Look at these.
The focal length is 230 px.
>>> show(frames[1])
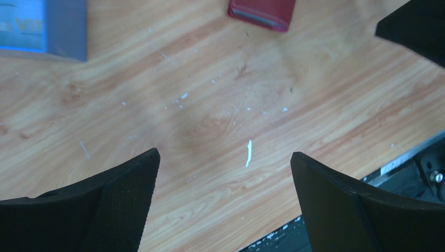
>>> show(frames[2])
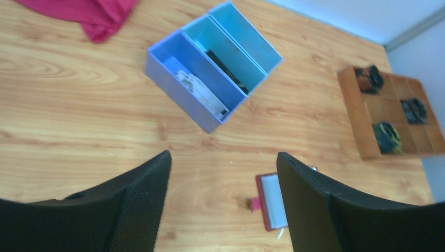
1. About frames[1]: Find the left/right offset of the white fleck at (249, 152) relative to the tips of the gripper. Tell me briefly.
Looks like 1.1 in right.
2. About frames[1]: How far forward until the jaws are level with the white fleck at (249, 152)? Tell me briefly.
The white fleck at (249, 152): 3.1 in.
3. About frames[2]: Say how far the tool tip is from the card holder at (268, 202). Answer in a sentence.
The gap is 12.2 in.
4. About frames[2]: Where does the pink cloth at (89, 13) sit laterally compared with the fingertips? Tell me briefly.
Roughly 9.7 in left.
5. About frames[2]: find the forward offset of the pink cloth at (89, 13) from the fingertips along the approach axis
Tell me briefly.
About 12.7 in.
